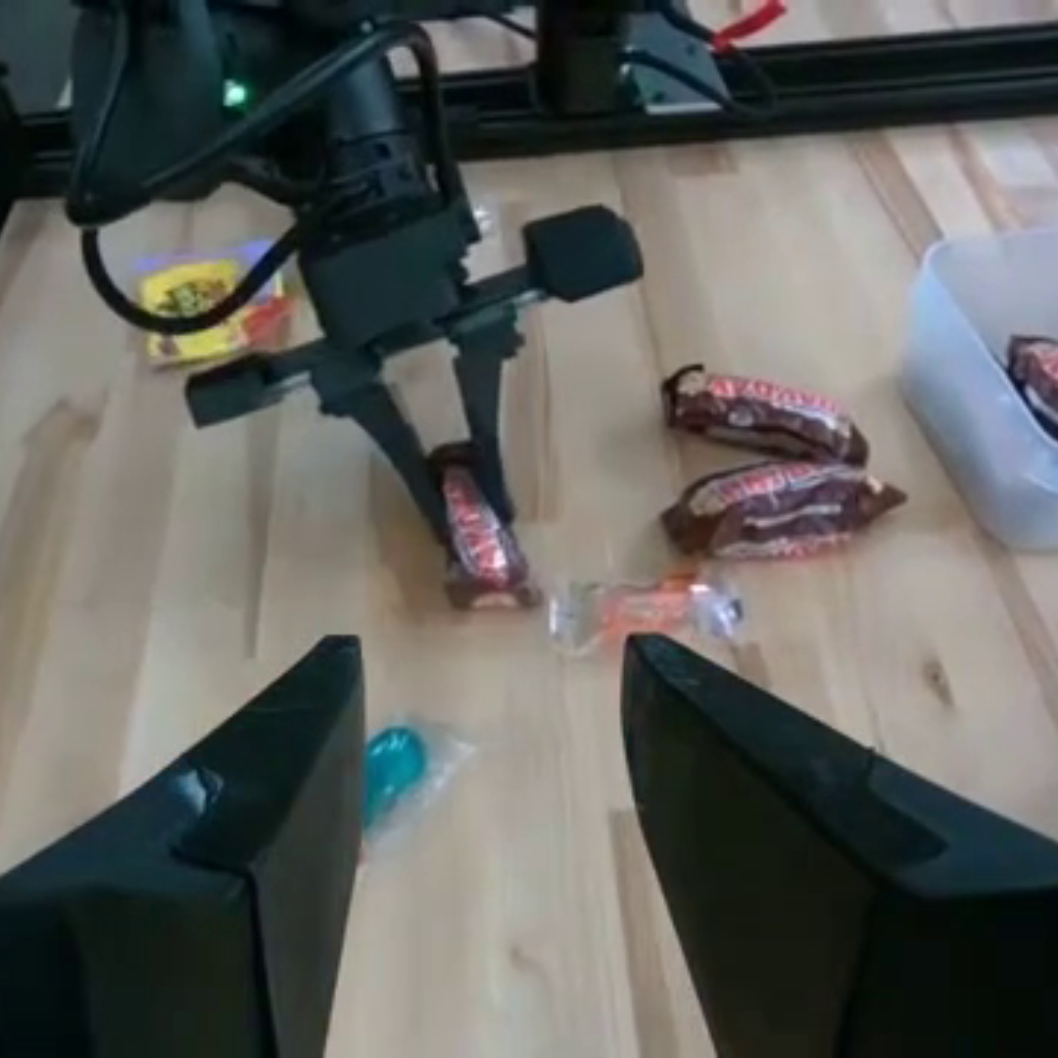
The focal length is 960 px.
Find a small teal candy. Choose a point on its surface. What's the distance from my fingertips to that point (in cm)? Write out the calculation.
Where the fingertips would meet: at (524, 688), depth ~ 10.9 cm
Small teal candy: at (395, 747), depth ~ 34.5 cm
Ahead = object depth - fingertip depth = 34.5 - 10.9 = 23.6 cm
Right of the fingertips ~ -2.3 cm
Down from the fingertips ~ 6.2 cm
Total distance = sqrt(ahead**2 + right**2 + down**2) = sqrt(23.6**2 + (-2.3)**2 + 6.2**2) = 24.5 cm
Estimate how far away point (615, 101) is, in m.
0.568
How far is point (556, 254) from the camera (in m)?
0.354
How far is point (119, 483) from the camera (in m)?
0.449
